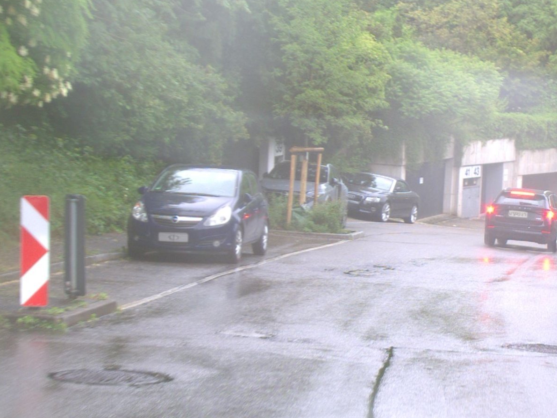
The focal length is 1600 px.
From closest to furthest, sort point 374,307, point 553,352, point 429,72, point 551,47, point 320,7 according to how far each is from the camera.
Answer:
point 553,352, point 374,307, point 320,7, point 429,72, point 551,47

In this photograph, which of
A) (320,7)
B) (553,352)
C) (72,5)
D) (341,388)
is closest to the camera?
(341,388)

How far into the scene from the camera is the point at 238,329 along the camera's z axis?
14810 millimetres

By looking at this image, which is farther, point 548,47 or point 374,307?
point 548,47

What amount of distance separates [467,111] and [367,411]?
46.3 metres

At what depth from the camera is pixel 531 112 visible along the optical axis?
6464 cm

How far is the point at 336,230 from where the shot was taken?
34271mm

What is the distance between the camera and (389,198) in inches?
1862

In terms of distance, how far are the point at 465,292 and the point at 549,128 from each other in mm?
45546

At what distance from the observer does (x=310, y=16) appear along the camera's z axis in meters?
34.5

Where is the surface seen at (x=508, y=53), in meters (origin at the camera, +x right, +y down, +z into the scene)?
(9.88, -6.65, 68.51)

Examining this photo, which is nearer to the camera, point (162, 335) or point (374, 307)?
point (162, 335)

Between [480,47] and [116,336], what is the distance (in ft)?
184

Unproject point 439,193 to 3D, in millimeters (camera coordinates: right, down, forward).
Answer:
(5924, -553, 59025)

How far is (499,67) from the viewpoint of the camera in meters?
59.4

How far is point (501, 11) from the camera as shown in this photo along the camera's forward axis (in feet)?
215

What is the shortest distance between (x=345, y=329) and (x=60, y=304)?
283 centimetres

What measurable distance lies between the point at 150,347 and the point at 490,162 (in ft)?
160

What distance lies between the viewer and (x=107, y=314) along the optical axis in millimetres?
14748

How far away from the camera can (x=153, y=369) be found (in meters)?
11.8

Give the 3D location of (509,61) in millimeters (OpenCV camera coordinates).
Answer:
(8610, -5442, 59429)

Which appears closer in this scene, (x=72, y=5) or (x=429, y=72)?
(x=72, y=5)

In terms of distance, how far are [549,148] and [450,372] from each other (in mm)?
54691
